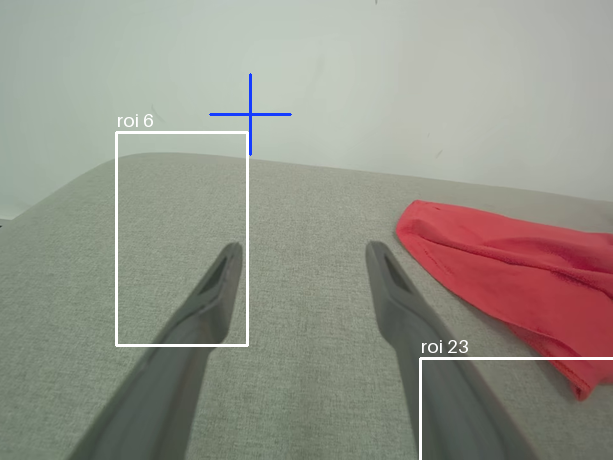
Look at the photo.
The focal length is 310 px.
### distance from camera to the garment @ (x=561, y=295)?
0.234m

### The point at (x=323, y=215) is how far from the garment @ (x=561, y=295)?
0.216m

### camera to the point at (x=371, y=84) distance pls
0.591m

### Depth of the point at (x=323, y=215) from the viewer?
0.334m

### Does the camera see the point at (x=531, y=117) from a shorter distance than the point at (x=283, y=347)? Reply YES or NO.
NO

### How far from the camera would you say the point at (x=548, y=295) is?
0.233m

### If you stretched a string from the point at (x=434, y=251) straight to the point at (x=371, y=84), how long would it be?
0.424m

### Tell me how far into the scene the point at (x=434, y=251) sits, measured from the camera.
0.285m

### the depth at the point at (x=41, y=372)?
0.177m

